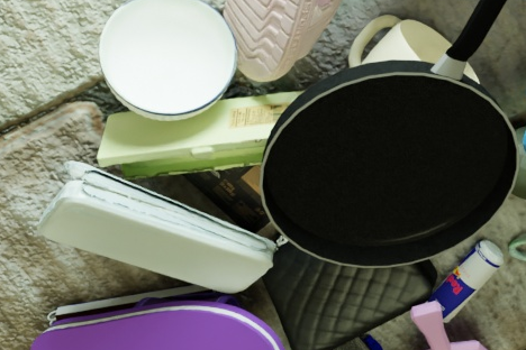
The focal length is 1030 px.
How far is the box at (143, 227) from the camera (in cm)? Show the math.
Edge pixels: (55, 196), (257, 280)
Actual size: about 20.0 cm
Size in the image = sqrt((257 - 55)^2 + (280 - 196)^2) = 219 px
Depth = focal length * actual size / size in the image = 1030 * 20.0 / 219 = 94.1 cm
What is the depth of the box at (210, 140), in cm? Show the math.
Edge pixels: (98, 164), (298, 94)
Actual size: about 19.5 cm
Size in the image = sqrt((298 - 98)^2 + (164 - 94)^2) = 212 px
Depth = focal length * actual size / size in the image = 1030 * 19.5 / 212 = 94.7 cm
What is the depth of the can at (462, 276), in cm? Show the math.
Edge pixels: (501, 249), (442, 315)
Actual size: about 9.1 cm
Size in the image = sqrt((501 - 442)^2 + (315 - 249)^2) = 89 px
Depth = focal length * actual size / size in the image = 1030 * 9.1 / 89 = 105.3 cm
